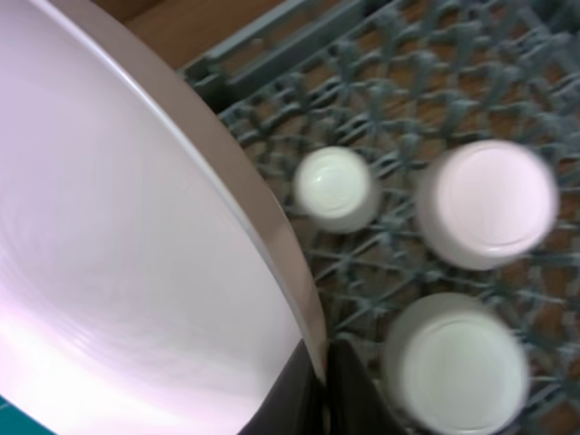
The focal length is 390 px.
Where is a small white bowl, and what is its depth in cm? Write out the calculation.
Position in the image: (487, 192)
Opposite edges: (420, 230), (553, 177)
Size in pixels = √((553 − 420)² + (230 − 177)²) = 143 px
Real size ≈ 11.4 cm
Depth = focal length × real size / size in pixels = 390 × 11.4 / 143 = 31.1 cm
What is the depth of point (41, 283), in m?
0.17
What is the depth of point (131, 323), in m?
0.16
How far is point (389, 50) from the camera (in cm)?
41.6
